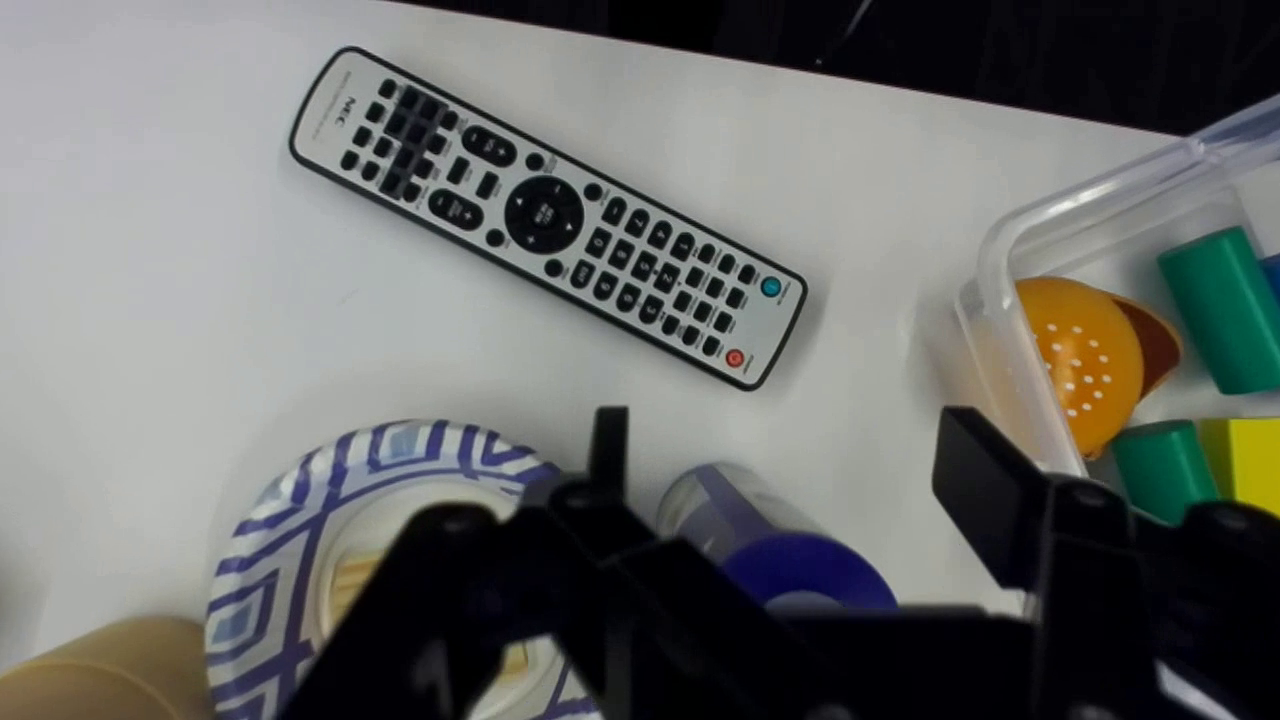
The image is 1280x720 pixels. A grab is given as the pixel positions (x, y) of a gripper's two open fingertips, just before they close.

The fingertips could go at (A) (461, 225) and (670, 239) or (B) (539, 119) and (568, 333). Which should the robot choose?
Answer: B

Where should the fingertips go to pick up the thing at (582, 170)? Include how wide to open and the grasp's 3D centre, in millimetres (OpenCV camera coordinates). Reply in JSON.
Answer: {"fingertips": [[511, 304], [593, 149]], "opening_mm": 73, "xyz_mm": [-38, -55, 300]}

